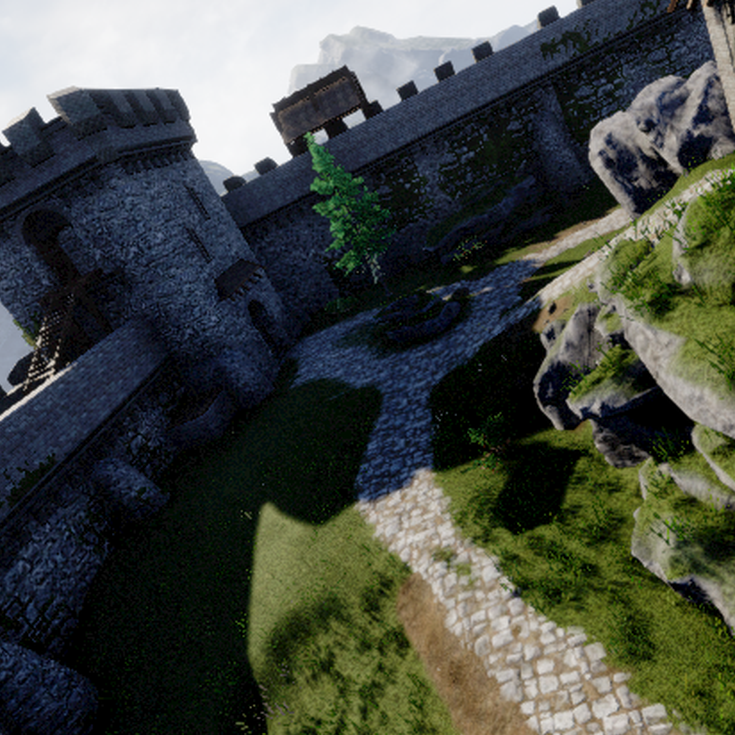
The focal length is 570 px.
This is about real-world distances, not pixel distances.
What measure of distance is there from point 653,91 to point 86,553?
27.2 m

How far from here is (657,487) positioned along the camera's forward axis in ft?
37.0

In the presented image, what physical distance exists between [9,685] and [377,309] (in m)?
24.2

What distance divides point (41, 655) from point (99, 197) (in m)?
20.0

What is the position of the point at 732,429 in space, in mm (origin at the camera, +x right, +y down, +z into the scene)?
(5268, 875, 7892)

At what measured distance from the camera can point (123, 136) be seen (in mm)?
28905

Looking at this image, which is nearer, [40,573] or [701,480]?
[701,480]

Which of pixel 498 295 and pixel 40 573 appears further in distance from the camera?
pixel 498 295

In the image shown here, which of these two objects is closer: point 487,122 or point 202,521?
point 202,521

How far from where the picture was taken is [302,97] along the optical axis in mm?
40027

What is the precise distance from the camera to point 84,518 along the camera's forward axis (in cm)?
2372

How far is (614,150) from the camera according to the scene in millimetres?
20013

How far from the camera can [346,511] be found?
1813 centimetres

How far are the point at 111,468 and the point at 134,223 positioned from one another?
12109 millimetres

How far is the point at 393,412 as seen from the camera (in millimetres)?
21982

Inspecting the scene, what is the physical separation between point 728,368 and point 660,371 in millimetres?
1674

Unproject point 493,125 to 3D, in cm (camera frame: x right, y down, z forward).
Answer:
(871, -1671, 3782)

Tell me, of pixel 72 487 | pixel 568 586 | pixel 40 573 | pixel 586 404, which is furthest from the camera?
pixel 72 487

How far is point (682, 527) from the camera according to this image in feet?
33.6

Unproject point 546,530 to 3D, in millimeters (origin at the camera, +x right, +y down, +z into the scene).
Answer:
(4151, 3714, 13049)

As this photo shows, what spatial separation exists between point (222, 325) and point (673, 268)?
2522 centimetres

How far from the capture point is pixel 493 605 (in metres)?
12.2

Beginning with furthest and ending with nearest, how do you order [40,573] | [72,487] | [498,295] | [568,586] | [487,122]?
[487,122], [498,295], [72,487], [40,573], [568,586]
